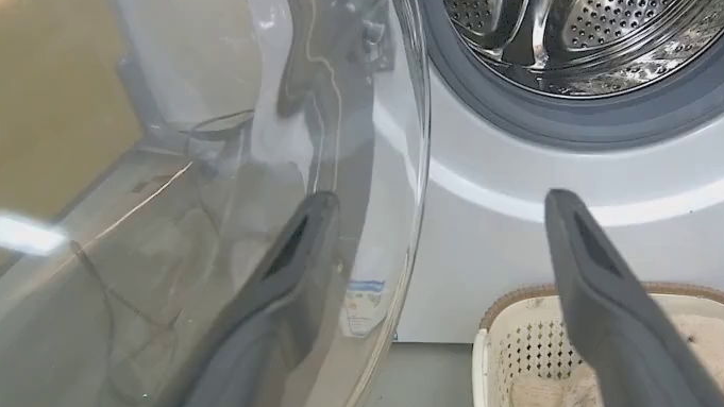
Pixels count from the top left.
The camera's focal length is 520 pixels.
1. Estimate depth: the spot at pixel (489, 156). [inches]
around 20.1 in
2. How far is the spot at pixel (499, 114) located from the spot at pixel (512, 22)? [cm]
around 38.7 cm
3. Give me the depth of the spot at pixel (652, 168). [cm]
around 47.5 cm
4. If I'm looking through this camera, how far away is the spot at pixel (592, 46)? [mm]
around 780 mm
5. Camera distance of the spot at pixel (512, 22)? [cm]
around 79.2 cm
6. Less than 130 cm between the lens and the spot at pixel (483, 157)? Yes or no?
yes
